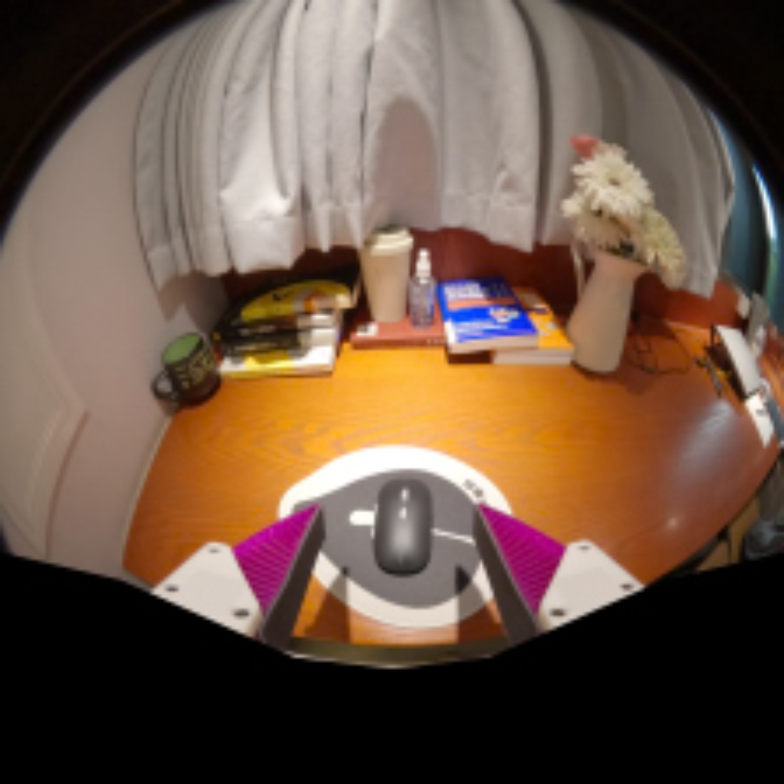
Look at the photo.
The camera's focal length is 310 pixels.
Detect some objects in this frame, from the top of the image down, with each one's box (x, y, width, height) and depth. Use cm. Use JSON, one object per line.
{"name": "white flower", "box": [560, 192, 70, 56], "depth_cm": 30.3}
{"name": "beige coffee cup", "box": [360, 228, 53, 94], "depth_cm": 43.7}
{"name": "white vase", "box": [567, 248, 81, 126], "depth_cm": 41.3}
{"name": "clear spray bottle", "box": [410, 248, 28, 81], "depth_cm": 46.7}
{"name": "blue book", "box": [438, 276, 101, 78], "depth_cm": 50.2}
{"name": "yellow book", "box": [494, 287, 80, 77], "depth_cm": 46.2}
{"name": "red book", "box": [350, 298, 94, 52], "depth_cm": 52.4}
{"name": "dark green mug", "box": [150, 332, 70, 74], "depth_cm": 40.9}
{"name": "yellow book", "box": [220, 346, 116, 32], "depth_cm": 48.3}
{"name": "gray mouse pad", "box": [294, 469, 186, 140], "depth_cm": 27.9}
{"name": "black computer mouse", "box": [374, 480, 60, 94], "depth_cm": 27.3}

